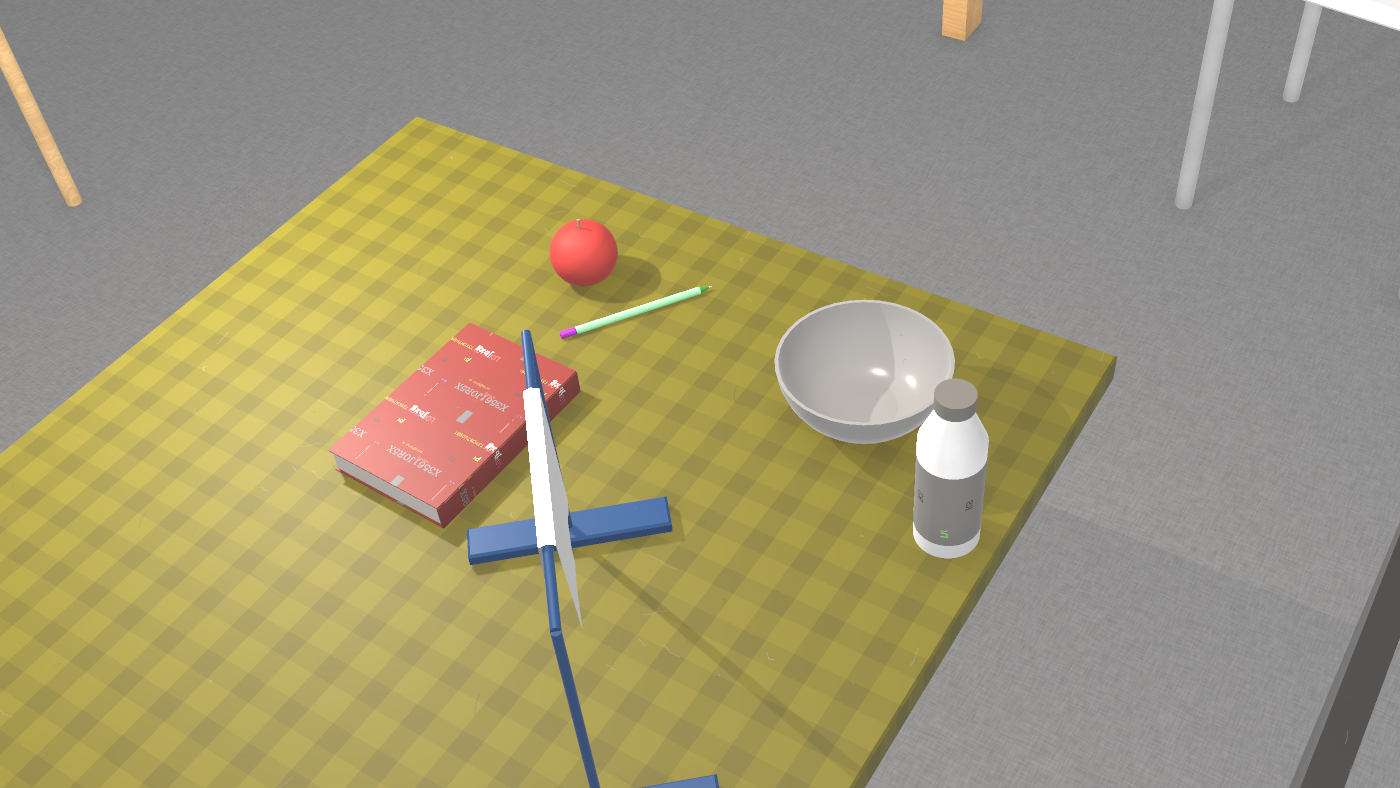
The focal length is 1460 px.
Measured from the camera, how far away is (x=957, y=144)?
8.550 feet

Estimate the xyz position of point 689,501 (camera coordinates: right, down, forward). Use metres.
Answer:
(-0.008, 0.086, 1.170)

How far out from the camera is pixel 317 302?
1376 mm

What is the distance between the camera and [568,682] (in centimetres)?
85.4

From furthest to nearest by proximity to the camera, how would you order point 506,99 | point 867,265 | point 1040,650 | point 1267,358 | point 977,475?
point 506,99 > point 867,265 > point 1267,358 > point 1040,650 > point 977,475

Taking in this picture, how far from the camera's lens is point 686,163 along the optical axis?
8.622 ft

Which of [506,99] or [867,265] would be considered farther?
[506,99]

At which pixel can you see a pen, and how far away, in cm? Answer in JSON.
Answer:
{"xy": [632, 312], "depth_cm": 132.4}

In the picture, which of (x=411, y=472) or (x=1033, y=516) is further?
(x=1033, y=516)

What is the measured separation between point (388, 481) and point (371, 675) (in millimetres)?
170

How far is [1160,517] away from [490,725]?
1227 millimetres

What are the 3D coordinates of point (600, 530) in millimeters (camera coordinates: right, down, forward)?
(-78, 106, 1140)

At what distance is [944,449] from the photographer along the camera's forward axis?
1.032 meters

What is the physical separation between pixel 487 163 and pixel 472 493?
45.7 centimetres

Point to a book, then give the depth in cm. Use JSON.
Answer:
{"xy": [450, 425], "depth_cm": 121.5}

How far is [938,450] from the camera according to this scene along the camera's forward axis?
1.035 m

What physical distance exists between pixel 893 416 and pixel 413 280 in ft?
1.587

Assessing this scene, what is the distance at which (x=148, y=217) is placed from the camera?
2.637 m

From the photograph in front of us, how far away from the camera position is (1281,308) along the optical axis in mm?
2252
